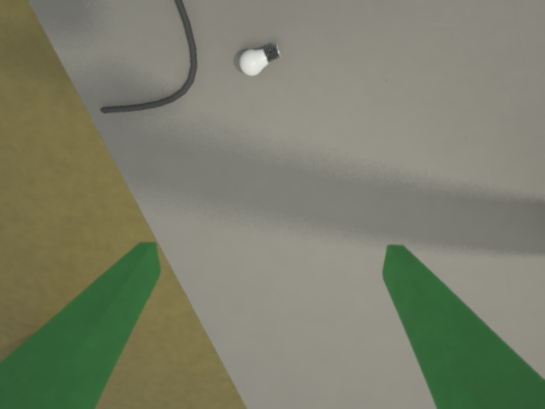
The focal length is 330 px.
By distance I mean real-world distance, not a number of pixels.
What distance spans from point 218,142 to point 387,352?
413 millimetres

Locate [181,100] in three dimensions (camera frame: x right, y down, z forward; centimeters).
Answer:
(-9.8, -11.3, 35.2)

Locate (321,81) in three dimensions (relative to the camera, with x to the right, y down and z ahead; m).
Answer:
(0.050, -0.126, 0.335)

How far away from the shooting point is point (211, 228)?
42.6cm

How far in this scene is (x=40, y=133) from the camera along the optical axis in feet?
4.349

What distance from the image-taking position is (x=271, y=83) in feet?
1.112

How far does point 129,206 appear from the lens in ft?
4.792

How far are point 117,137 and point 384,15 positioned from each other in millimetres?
308

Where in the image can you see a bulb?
[258, 60]

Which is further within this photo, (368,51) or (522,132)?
(522,132)

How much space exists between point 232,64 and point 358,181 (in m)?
0.190

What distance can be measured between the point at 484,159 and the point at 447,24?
150 mm

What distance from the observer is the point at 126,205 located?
4.788 ft

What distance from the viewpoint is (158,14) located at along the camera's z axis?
316 millimetres

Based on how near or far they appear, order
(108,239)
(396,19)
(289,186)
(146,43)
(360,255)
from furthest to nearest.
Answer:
1. (108,239)
2. (360,255)
3. (289,186)
4. (146,43)
5. (396,19)

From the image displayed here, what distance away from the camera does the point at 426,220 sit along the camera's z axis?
0.402 metres

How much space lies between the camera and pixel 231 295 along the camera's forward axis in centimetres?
47.7

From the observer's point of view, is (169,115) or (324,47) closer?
(324,47)
